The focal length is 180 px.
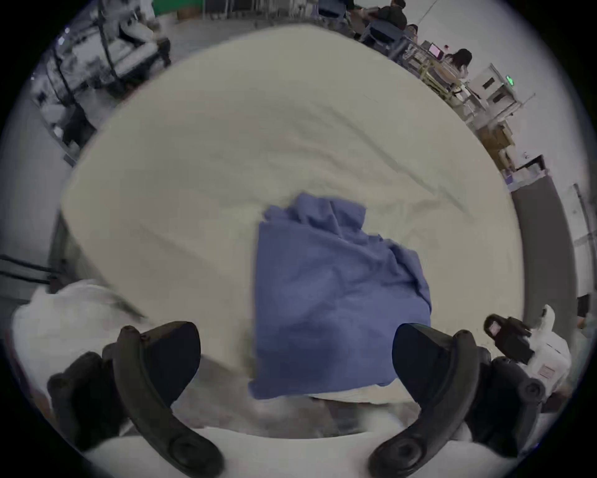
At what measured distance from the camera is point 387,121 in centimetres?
34.0

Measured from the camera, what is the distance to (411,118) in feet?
1.277
